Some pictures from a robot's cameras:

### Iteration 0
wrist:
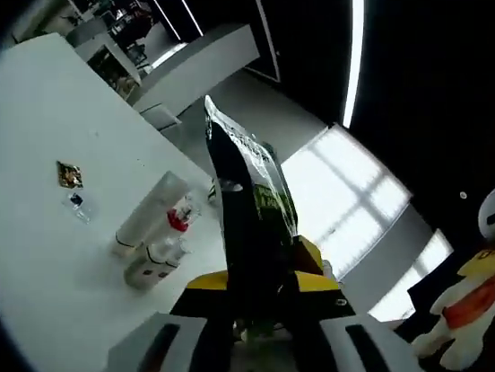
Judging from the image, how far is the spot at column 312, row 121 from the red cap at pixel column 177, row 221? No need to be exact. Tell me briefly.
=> approx 10 feet
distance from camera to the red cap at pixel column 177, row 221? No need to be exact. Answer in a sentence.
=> I'd estimate 1 foot.
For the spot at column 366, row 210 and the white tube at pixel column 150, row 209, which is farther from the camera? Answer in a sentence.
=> The spot at column 366, row 210 is deeper.

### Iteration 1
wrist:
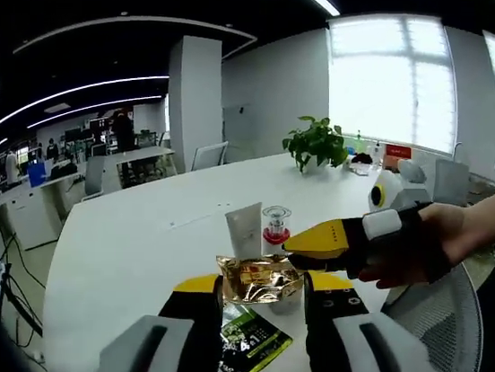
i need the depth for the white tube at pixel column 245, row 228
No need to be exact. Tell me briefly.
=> Approximately 1 foot.
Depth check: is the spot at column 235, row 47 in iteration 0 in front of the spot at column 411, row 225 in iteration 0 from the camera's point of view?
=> No.
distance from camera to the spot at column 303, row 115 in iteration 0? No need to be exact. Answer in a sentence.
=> That's 10 feet.
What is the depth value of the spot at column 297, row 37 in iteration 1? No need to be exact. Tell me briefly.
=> 7 feet or so.
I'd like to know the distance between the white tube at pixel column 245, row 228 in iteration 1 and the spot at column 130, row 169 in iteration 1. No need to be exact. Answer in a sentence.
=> It's about 13 feet.
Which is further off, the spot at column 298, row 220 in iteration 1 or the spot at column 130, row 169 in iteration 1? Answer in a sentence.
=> The spot at column 130, row 169 in iteration 1 is deeper.
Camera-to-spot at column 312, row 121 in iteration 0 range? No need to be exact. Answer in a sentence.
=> That's 10 feet.
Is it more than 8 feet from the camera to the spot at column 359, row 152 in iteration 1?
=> No.
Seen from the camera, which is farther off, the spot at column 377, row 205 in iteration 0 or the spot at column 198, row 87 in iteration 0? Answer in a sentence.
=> The spot at column 198, row 87 in iteration 0 is further away.
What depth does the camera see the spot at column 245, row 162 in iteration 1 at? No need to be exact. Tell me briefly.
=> 5 feet, roughly.
